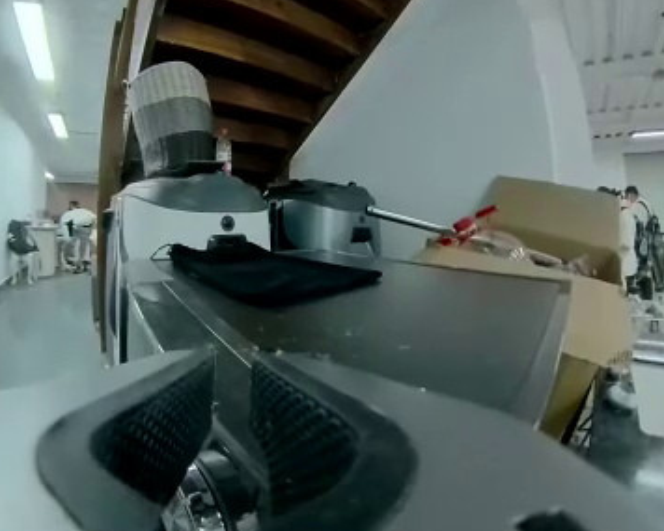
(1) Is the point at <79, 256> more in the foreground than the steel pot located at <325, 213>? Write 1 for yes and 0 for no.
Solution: 0
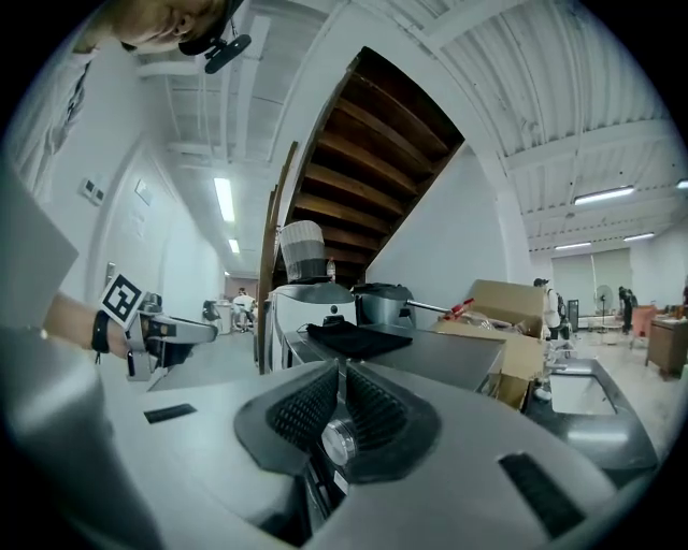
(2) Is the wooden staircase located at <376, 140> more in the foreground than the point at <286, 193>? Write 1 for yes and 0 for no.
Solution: 1
